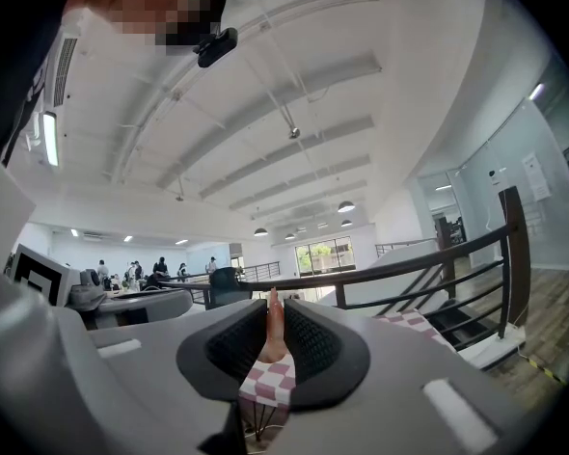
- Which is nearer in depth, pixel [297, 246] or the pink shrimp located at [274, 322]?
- The pink shrimp located at [274, 322].
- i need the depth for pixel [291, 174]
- 4.49 m.
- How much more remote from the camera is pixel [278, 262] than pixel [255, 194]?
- 1.20 m.
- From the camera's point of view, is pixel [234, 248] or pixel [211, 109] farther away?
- Pixel [234, 248].
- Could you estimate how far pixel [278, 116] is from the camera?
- 2.40 m.
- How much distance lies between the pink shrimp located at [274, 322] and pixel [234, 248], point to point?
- 6.15 m.
